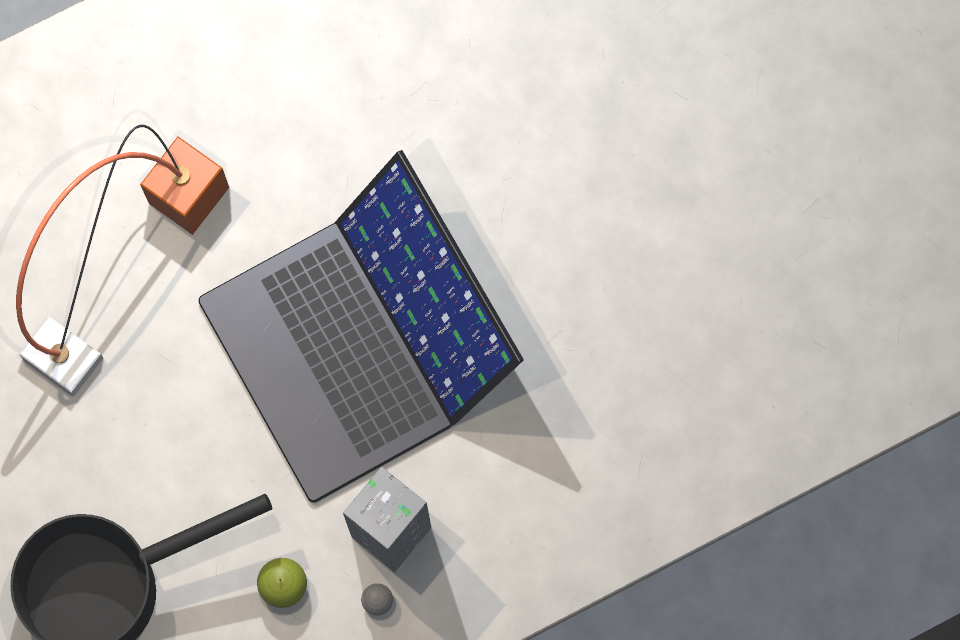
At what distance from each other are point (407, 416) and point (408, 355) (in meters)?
0.079

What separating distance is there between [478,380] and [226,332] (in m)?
0.341

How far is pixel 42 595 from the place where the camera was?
3819mm

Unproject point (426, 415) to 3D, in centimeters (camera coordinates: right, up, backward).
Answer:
(-6.7, -12.0, -385.4)

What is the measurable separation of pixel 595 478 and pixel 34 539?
0.702 meters

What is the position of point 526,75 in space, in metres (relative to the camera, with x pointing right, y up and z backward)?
(0.060, 0.317, -3.965)

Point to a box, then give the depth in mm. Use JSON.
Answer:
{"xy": [388, 519], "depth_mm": 3641}

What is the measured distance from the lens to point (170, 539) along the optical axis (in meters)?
3.736

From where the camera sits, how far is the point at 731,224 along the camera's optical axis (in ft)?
12.851

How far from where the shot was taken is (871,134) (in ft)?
12.929

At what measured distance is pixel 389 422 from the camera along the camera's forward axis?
3.853 metres

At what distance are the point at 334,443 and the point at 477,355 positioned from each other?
227 millimetres

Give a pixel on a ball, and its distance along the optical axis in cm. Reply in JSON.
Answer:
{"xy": [377, 599], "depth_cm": 377.7}

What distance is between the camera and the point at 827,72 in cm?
396.0

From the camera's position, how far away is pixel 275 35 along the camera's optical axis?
3.982m

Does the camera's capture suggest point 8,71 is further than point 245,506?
Yes

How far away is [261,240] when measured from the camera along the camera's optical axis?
3.921m
